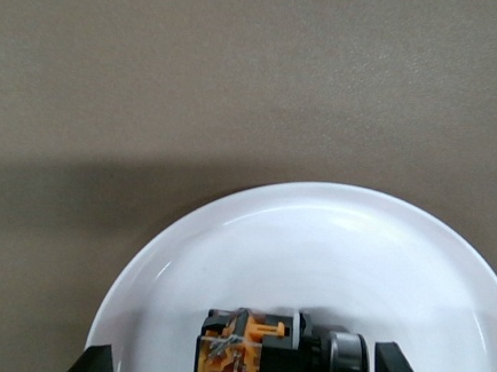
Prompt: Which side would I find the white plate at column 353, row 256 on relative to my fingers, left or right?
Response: right

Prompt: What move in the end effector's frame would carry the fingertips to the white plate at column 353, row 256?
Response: right by 4.5 cm; up by 2.9 cm; forward by 2.5 cm

